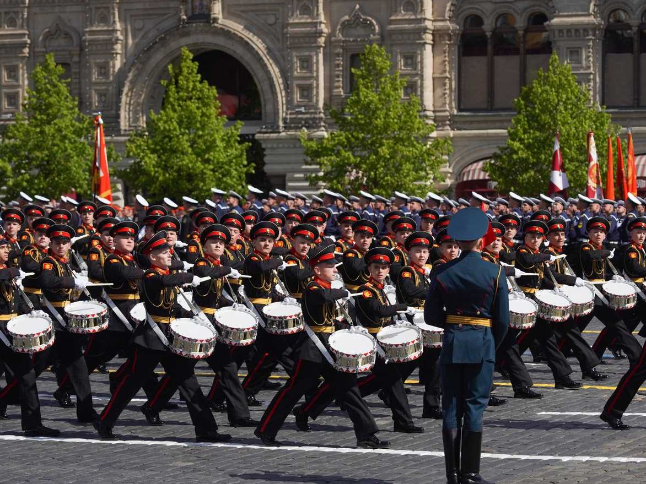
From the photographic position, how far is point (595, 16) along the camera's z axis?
4743 cm

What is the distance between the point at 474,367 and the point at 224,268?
4.28m

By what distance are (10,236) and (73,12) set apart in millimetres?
34750

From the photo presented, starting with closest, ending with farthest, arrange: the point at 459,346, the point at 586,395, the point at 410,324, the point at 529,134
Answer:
1. the point at 459,346
2. the point at 410,324
3. the point at 586,395
4. the point at 529,134

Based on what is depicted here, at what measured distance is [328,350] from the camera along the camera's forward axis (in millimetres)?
12814

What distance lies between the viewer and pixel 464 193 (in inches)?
1920

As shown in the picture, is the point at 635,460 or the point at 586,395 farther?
the point at 586,395

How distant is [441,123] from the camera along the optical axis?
4951 centimetres

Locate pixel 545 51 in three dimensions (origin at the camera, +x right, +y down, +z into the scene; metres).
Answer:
(7.38, -6.33, 49.04)

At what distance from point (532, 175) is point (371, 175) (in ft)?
15.9

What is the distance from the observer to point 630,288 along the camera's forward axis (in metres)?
16.2

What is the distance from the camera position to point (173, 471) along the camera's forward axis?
11622 mm

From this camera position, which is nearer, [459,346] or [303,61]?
[459,346]

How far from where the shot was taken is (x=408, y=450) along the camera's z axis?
12.6 meters

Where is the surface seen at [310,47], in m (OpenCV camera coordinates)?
(-0.43, -6.55, 49.53)

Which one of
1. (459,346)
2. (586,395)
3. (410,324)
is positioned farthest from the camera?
(586,395)

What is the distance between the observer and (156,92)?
51943 millimetres

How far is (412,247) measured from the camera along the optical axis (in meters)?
14.6

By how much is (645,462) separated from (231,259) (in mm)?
6105

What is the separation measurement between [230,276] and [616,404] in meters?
4.16

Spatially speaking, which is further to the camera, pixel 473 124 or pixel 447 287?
pixel 473 124

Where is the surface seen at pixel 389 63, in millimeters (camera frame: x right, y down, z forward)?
(2064, -5568, 45897)

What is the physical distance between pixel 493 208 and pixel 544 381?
15.3 m
